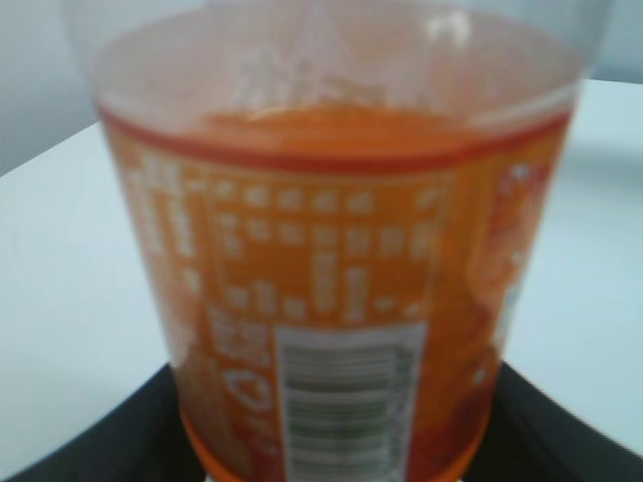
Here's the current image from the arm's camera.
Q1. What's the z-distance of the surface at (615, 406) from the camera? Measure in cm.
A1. About 20.5 centimeters.

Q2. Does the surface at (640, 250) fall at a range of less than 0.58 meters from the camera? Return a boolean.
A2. True

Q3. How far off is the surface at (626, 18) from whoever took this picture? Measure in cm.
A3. About 48.0 centimeters.

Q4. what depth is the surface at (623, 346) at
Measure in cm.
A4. About 23.0 centimeters.

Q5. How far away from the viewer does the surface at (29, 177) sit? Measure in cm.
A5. About 37.5 centimeters.

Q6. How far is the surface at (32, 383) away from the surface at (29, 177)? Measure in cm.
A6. About 20.6 centimeters.

